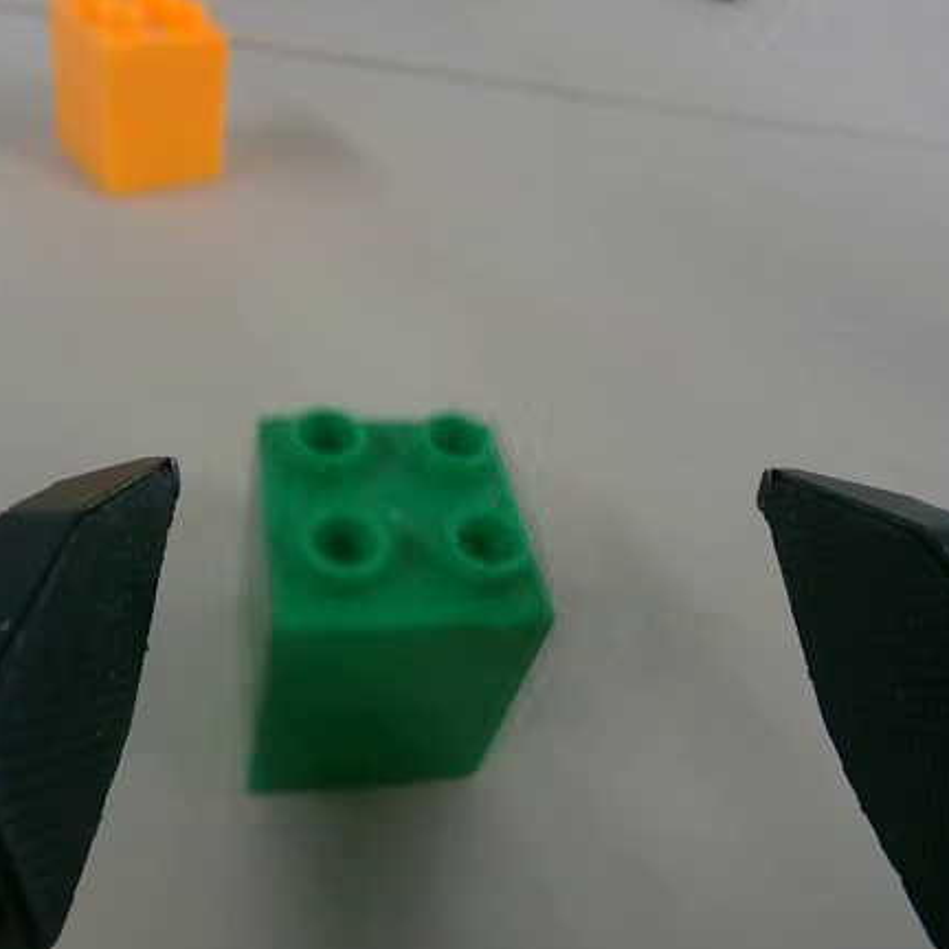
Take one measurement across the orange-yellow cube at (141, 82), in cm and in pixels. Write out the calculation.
Actual size: about 4.2 cm
Endpoints: (56, 82), (225, 82)
Apparent size = 225 - 56 = 169 px
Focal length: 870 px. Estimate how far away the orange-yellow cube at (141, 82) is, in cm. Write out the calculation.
Depth = focal length * actual size / apparent size = 870 * 4.2 / 169 = 21.6 cm
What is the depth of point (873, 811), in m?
0.08
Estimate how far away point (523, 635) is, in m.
0.10
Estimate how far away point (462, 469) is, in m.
0.11
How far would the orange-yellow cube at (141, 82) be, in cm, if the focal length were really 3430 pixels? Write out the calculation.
Depth = focal length * actual size / apparent size = 3430 * 4.2 / 169 = 85.2 cm
